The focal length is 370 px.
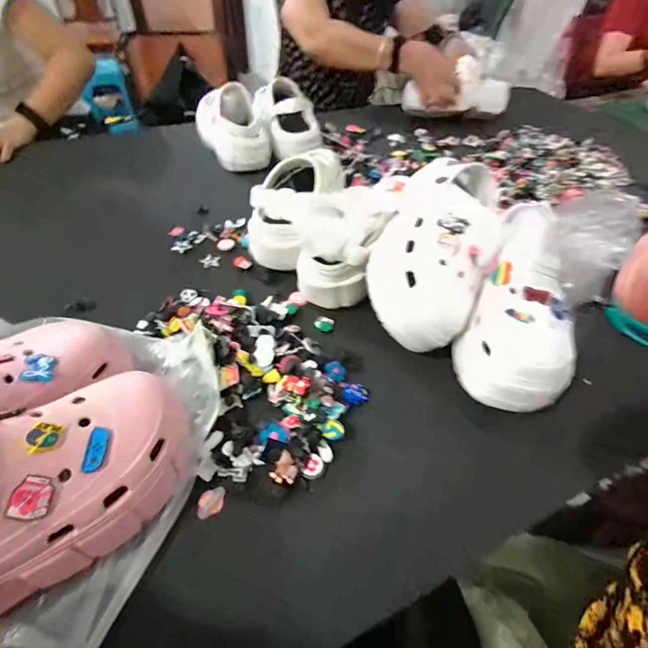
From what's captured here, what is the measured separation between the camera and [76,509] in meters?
0.261

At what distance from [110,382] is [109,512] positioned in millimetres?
101

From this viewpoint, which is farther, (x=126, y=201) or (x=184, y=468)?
(x=126, y=201)

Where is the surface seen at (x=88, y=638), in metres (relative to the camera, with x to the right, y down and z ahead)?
(-0.166, 0.222, 0.263)

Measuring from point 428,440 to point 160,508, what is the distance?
0.264 m

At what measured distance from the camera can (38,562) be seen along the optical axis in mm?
251

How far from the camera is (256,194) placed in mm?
519

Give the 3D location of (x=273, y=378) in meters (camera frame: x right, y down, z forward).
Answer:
(-0.056, 0.060, 0.415)

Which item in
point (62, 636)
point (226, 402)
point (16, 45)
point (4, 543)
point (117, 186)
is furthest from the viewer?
point (16, 45)

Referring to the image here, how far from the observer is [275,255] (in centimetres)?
52.0

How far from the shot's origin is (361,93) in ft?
3.952

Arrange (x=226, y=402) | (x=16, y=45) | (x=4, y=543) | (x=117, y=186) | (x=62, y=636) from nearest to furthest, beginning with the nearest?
(x=4, y=543) → (x=62, y=636) → (x=226, y=402) → (x=117, y=186) → (x=16, y=45)

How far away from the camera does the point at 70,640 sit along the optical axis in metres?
0.263

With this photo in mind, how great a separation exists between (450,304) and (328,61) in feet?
3.225

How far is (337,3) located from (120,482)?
4.161 feet

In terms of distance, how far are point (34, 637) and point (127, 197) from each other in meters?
0.734

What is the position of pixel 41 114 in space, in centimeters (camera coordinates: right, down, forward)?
(-59.8, -44.3, 78.7)

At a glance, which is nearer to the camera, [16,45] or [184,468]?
[184,468]

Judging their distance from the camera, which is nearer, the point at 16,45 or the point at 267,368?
the point at 267,368

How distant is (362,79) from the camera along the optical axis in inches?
46.46

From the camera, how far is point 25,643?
0.868ft

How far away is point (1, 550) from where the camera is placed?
0.778 feet
